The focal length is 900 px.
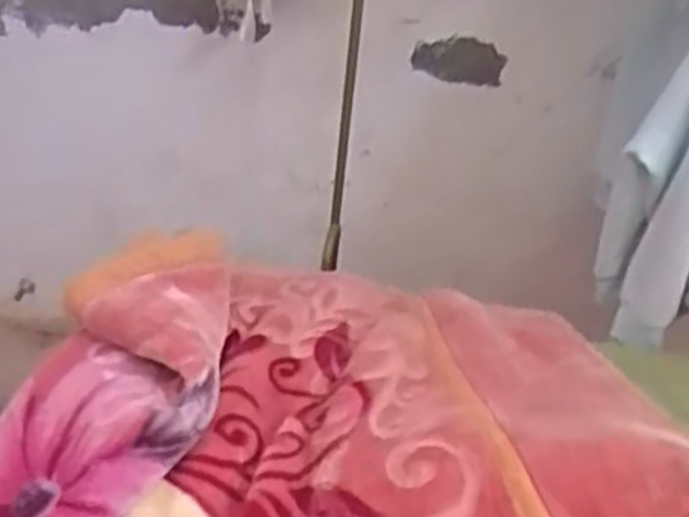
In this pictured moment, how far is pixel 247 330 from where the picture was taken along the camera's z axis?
1.320m

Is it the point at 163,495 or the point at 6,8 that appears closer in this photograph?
the point at 163,495

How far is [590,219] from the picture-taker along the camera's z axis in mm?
1890

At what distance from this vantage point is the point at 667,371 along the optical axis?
1.417 m

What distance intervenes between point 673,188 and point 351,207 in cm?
66.4

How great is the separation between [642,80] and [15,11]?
1.157 meters

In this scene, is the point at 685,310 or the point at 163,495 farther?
the point at 685,310

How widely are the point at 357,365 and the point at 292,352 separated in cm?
10.8

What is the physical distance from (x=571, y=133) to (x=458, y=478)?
1051 mm

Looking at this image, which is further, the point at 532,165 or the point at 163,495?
the point at 532,165

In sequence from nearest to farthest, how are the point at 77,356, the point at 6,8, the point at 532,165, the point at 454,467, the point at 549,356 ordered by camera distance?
1. the point at 454,467
2. the point at 77,356
3. the point at 549,356
4. the point at 6,8
5. the point at 532,165

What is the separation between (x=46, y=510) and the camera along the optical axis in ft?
3.115

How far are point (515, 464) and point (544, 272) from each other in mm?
1023

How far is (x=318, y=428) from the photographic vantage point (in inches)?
43.09

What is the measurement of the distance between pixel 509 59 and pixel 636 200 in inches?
17.74

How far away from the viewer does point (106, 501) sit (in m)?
0.978

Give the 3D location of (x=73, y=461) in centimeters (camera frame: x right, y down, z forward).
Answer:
(-31.4, 23.5, 99.8)

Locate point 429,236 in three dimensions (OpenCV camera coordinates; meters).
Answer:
(0.169, -0.041, 1.932)

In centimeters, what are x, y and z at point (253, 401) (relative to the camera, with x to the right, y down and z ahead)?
(-11.9, 18.4, 114.9)

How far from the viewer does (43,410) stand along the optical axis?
1045mm

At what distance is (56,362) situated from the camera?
1.110 metres

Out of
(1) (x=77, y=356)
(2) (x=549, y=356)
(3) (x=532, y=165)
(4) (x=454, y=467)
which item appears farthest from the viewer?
(3) (x=532, y=165)

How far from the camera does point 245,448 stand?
1083 millimetres
